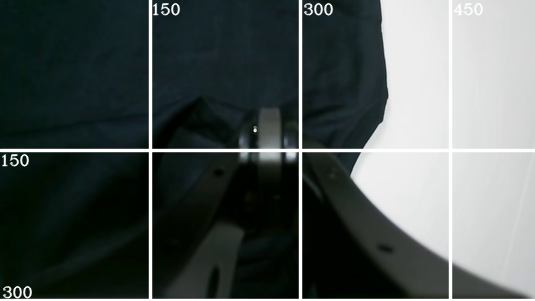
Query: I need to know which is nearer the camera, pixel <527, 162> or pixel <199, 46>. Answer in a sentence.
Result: In the comparison between pixel <527, 162> and pixel <199, 46>, the closer to the camera is pixel <199, 46>.
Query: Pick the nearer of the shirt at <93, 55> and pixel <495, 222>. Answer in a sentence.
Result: When the shirt at <93, 55> and pixel <495, 222> are compared by distance to the camera, the closer is the shirt at <93, 55>.
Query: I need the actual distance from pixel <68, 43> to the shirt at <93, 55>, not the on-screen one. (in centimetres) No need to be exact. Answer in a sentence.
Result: The estimated distance from the shirt at <93, 55> to pixel <68, 43> is 2 cm.
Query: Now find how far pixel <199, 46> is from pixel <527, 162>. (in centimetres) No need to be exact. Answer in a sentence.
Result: The actual distance between pixel <527, 162> and pixel <199, 46> is close to 36 cm.
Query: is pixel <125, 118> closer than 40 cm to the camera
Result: yes
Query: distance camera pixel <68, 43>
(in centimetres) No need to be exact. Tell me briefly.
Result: Pixel <68, 43> sits 21 cm from the camera.
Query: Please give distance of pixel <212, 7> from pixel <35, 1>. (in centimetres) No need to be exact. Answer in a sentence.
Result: A straight line from pixel <212, 7> to pixel <35, 1> would be 12 cm long.
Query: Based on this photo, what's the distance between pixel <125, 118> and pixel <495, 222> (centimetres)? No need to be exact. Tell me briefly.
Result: The distance from pixel <125, 118> to pixel <495, 222> is 36 cm.
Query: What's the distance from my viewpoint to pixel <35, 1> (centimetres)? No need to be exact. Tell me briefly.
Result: Pixel <35, 1> is at a depth of 20 cm.
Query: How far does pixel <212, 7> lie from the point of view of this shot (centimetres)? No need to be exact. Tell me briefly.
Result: From the lens, pixel <212, 7> is about 23 cm away.
